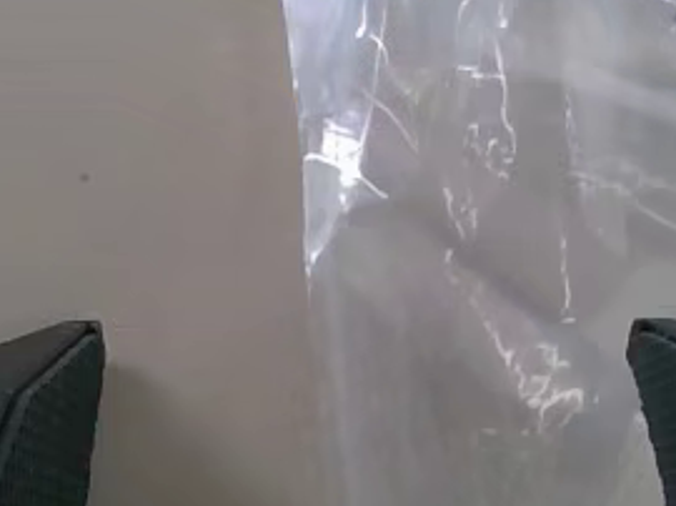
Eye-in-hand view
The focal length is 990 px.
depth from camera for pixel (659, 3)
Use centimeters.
17.9 centimetres.

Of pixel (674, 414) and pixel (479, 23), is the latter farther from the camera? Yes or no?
Yes.

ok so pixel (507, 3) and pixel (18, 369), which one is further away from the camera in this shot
Pixel (507, 3).

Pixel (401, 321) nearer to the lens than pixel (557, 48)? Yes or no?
Yes.

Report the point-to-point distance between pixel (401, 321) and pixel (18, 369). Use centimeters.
5.7 centimetres.

